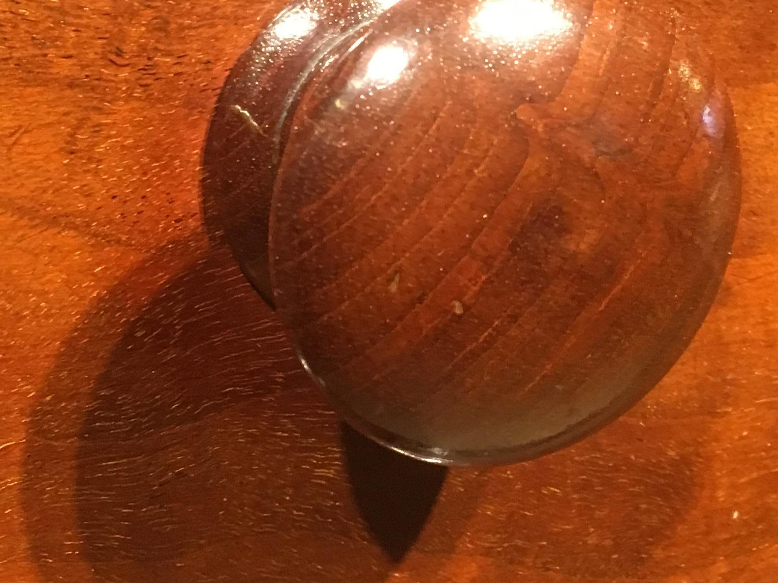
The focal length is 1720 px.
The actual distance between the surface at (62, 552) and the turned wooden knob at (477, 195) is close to 0.079 m.
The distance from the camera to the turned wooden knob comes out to 0.168 m.
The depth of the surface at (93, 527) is 0.213 m.
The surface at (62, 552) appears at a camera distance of 0.211 m.
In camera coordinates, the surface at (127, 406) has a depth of 0.212 m.
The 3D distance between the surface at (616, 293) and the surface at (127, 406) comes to 0.069 m.
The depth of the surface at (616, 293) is 0.172 m.
